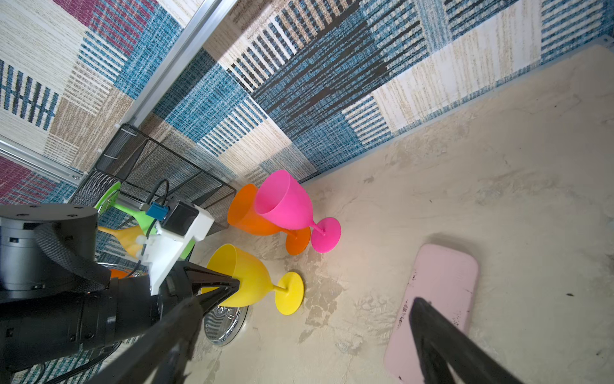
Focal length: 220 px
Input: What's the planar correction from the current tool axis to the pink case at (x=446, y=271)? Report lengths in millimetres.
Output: 180 to the right; 121 down
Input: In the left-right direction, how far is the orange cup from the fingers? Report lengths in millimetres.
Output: 17 to the left
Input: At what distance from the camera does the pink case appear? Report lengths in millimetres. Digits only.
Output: 275
